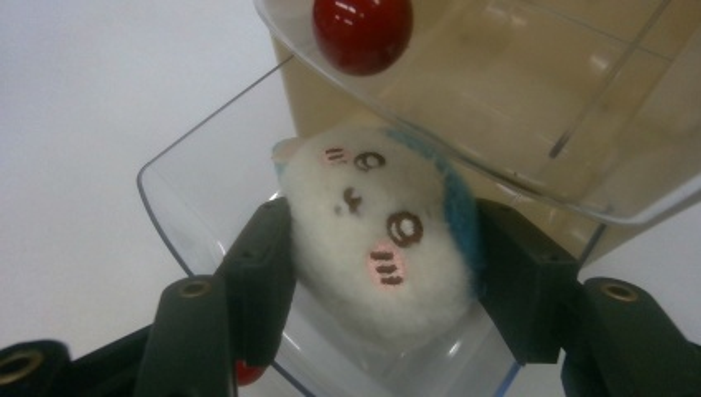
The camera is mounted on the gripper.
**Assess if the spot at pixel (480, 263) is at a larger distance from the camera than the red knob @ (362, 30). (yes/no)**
yes

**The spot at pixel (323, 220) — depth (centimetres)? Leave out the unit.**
8

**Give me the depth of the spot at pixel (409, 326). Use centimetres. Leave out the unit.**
7

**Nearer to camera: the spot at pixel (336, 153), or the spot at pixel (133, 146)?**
spot at pixel (336, 153)

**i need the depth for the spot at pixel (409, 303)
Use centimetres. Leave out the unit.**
7

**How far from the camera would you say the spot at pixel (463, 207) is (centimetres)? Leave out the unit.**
8

